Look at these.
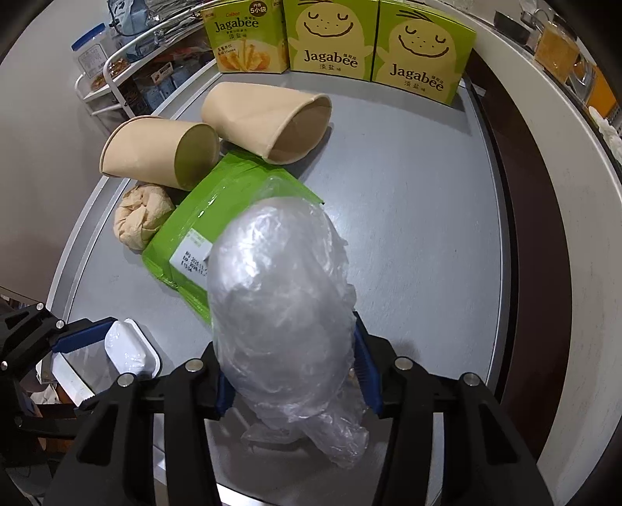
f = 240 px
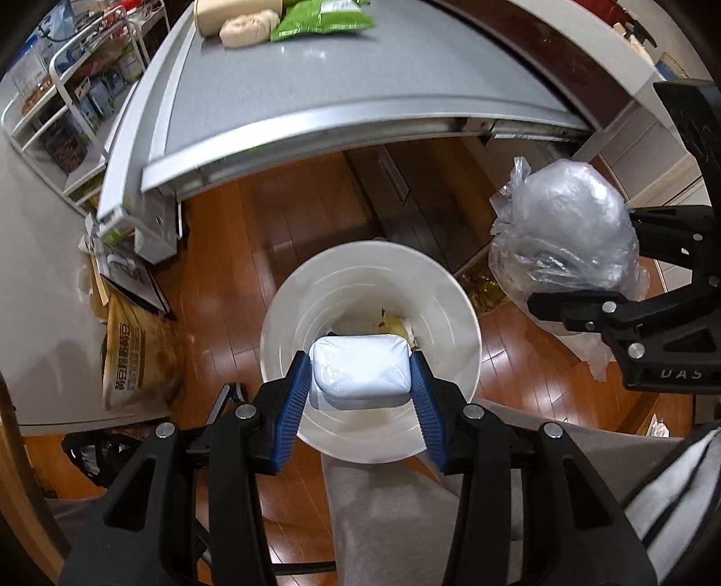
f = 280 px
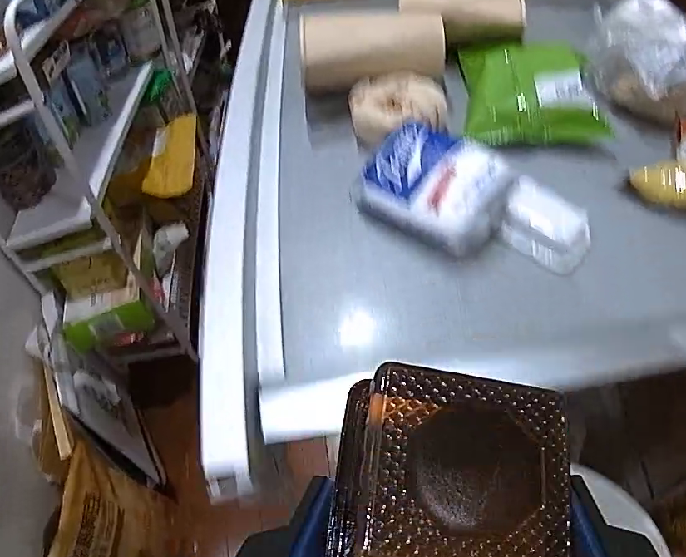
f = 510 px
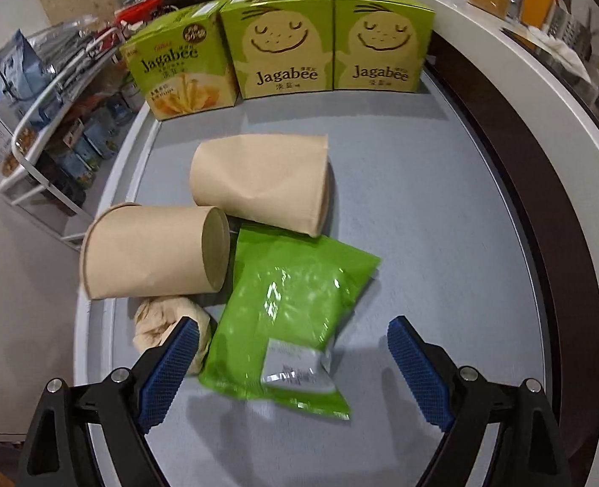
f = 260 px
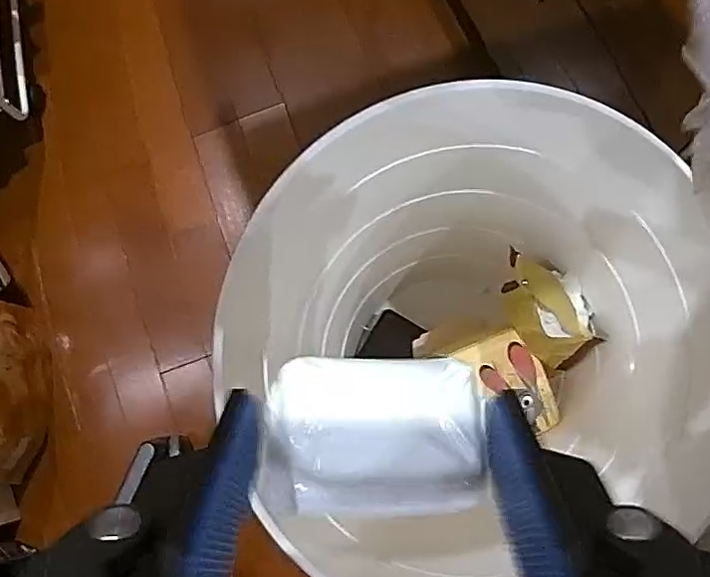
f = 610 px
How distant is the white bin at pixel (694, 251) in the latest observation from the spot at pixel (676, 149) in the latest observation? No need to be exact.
Straight line: 7 in.

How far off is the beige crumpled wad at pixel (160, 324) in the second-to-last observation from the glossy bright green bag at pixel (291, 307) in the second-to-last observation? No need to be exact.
It's about 3 in.

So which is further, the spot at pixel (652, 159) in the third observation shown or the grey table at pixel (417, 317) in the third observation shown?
I'd go with the spot at pixel (652, 159) in the third observation shown.

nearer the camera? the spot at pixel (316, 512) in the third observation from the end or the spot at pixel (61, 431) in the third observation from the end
The closer one is the spot at pixel (316, 512) in the third observation from the end.

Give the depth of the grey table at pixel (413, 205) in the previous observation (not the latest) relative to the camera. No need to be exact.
It's about 7 in away.

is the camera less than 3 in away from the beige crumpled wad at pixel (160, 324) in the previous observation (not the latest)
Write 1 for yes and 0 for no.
0

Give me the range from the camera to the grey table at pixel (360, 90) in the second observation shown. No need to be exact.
About 5 in.

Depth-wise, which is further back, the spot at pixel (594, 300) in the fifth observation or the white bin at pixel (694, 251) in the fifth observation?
I'd go with the spot at pixel (594, 300) in the fifth observation.

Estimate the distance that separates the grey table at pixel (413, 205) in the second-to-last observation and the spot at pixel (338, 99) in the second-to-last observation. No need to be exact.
About 6 in, straight-line.

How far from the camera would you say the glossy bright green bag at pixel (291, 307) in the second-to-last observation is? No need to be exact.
Estimated at 5 in.

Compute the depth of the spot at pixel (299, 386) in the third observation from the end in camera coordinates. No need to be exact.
8 in, roughly.

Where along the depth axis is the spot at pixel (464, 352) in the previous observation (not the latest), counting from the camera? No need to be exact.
Around 5 in.

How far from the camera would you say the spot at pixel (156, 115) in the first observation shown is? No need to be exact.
The camera is 8 in from the spot at pixel (156, 115) in the first observation shown.

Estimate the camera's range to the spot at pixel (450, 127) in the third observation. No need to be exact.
I'd estimate 12 in.

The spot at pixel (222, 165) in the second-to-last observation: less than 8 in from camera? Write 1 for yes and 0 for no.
1

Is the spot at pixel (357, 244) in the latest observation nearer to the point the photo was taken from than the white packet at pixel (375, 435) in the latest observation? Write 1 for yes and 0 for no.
0

